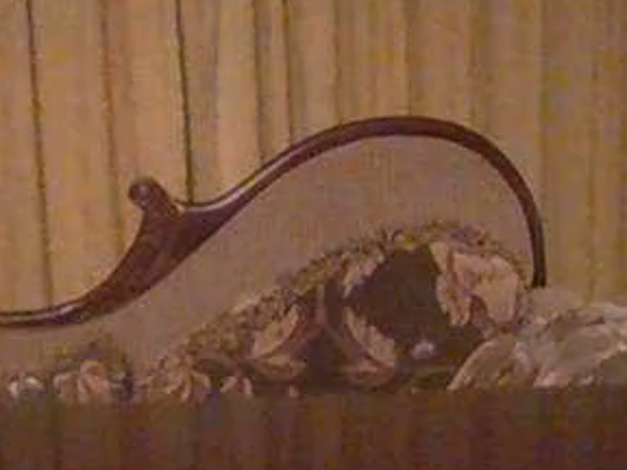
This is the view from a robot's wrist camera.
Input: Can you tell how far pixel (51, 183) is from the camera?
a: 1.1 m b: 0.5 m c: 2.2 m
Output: c
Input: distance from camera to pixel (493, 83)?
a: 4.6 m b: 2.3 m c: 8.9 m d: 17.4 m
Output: b
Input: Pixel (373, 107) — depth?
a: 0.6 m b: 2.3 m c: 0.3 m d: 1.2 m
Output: b
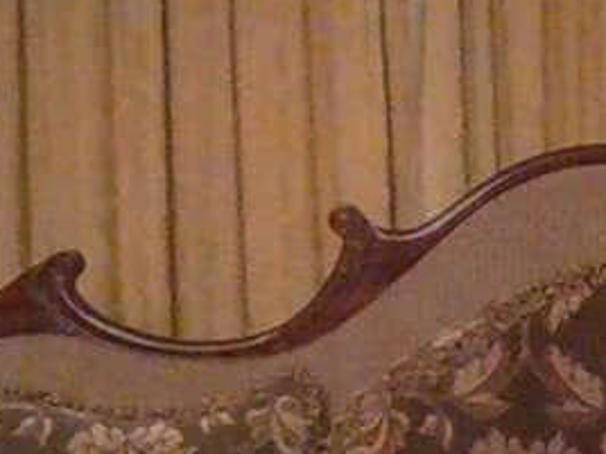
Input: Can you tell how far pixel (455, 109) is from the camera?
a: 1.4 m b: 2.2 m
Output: b
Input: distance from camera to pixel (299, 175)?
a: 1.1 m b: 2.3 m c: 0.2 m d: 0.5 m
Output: b
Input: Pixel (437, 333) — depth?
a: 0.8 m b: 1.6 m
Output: b
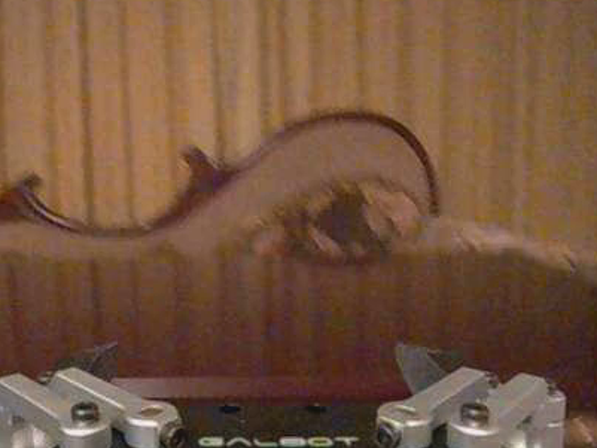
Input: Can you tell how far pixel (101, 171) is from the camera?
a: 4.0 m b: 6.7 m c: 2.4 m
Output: c
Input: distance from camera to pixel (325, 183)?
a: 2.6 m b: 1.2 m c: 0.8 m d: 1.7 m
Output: d
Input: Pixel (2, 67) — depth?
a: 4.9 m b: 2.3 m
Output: b
